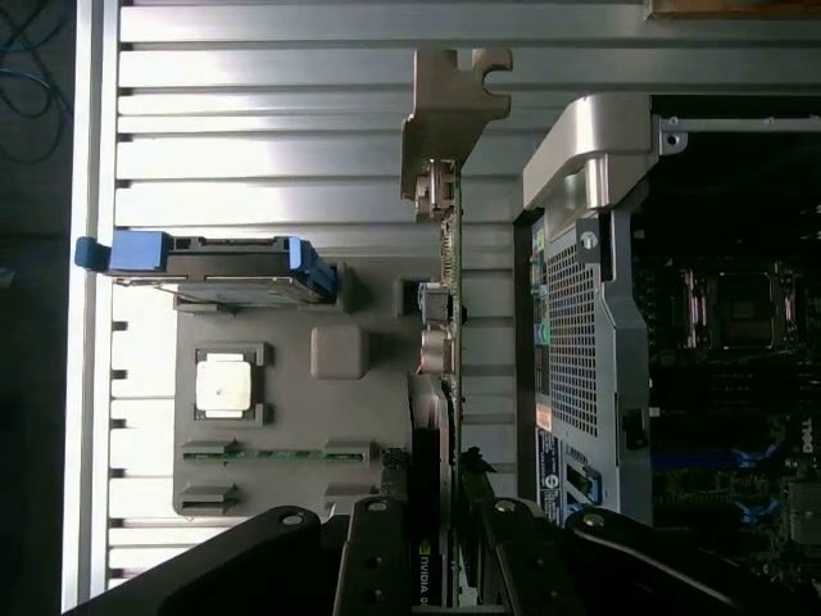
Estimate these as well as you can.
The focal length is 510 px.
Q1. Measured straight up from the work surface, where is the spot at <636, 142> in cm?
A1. ~15.8 cm.

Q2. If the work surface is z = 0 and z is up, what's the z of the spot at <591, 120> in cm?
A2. ~15.7 cm.

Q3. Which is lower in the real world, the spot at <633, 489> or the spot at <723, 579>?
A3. The spot at <633, 489>.

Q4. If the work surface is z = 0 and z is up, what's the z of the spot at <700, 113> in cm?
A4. ~15.5 cm.

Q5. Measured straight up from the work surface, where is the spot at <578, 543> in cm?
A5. ~30.9 cm.

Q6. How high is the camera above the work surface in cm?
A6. ~40.9 cm.

